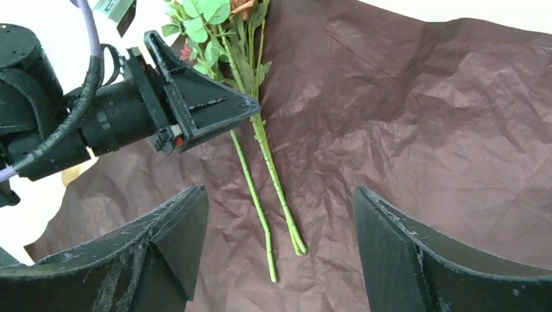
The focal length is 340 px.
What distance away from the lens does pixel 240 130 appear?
427mm

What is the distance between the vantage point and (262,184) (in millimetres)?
392

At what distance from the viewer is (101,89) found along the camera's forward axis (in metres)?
0.295

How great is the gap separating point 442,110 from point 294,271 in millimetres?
213

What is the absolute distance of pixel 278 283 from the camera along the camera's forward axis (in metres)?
0.354

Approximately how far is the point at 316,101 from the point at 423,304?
32.9 centimetres

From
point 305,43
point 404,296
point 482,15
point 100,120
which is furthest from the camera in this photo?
point 305,43

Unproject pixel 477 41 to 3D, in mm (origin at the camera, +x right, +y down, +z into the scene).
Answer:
(184, -104, 298)

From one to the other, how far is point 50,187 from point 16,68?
438 millimetres

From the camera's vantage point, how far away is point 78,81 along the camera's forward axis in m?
0.639

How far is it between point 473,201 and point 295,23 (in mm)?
293

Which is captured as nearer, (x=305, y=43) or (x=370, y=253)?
(x=370, y=253)

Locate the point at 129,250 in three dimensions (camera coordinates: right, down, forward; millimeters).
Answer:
(-34, 22, 80)

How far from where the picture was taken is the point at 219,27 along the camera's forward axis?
0.426 meters

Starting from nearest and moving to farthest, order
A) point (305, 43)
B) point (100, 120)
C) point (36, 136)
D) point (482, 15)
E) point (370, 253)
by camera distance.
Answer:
point (370, 253)
point (36, 136)
point (100, 120)
point (482, 15)
point (305, 43)

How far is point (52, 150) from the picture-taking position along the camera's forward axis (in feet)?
0.866

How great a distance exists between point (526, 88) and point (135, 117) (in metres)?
0.331

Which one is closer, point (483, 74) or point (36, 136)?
point (36, 136)

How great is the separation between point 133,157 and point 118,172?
0.033 metres

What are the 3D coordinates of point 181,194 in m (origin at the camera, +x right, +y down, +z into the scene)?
(-0.036, 0.015, 0.131)

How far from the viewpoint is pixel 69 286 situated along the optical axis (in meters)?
0.055

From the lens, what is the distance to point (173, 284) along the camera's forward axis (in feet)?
0.337

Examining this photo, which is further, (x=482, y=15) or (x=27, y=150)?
(x=482, y=15)
